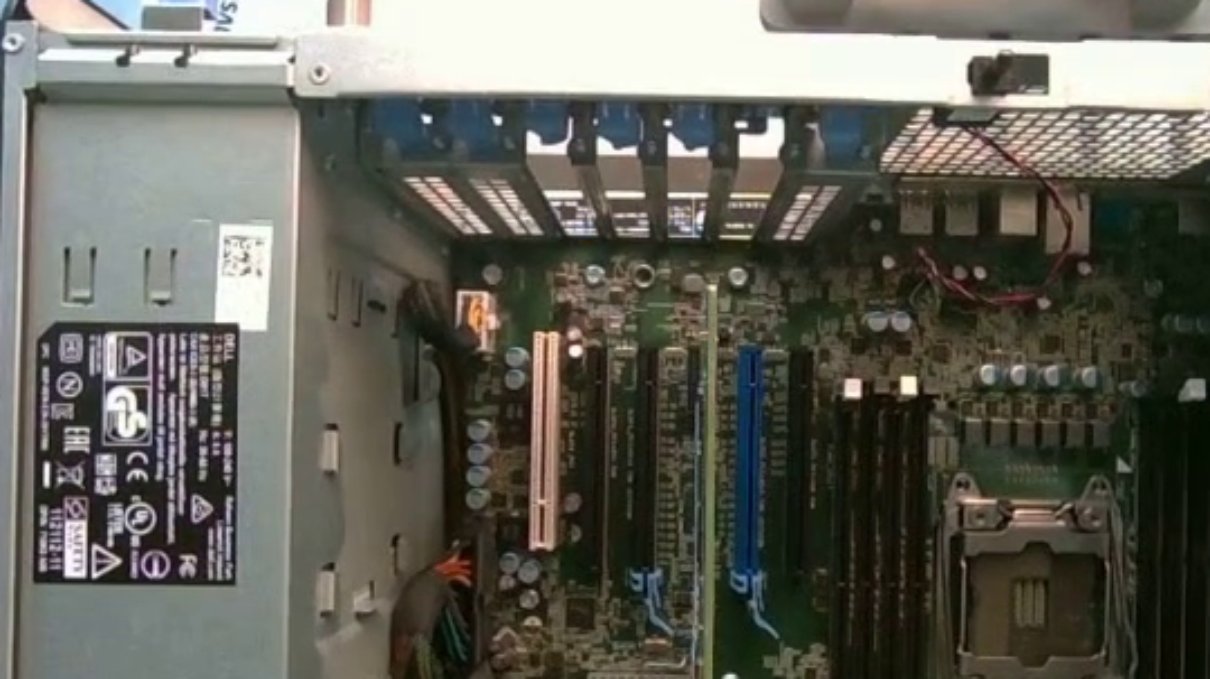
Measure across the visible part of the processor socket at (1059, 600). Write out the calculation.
Real size ≈ 7.7 cm
Edge pixels: (939, 599), (1125, 602)
Apparent size = √((1125 − 939)² + (602 − 599)²) = 186 px
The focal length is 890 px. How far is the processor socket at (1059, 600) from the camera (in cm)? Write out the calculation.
Distance from the camera = focal length × real size / apparent size = 890 × 7.7 / 186 = 36.8 cm
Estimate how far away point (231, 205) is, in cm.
21.5
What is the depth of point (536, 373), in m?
0.346
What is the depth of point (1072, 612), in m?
0.356
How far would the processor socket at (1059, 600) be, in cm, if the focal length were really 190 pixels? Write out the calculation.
Distance from the camera = focal length × real size / apparent size = 190 × 7.7 / 186 = 7.9 cm
